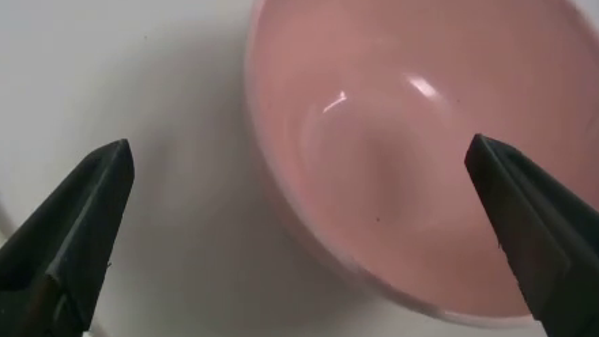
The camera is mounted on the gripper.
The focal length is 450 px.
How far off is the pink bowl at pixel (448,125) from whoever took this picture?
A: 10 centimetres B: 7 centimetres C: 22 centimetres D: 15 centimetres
C
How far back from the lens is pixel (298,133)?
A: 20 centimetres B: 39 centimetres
A
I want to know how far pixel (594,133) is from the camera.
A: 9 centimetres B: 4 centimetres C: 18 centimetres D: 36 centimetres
C
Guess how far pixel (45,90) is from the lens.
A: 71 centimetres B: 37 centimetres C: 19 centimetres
C
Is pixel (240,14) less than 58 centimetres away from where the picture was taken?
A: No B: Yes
B
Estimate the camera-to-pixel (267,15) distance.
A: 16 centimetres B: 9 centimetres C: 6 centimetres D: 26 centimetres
A
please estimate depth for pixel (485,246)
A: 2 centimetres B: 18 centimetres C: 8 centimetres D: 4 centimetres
B
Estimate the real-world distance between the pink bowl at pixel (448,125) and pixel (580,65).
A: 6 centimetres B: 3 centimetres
A
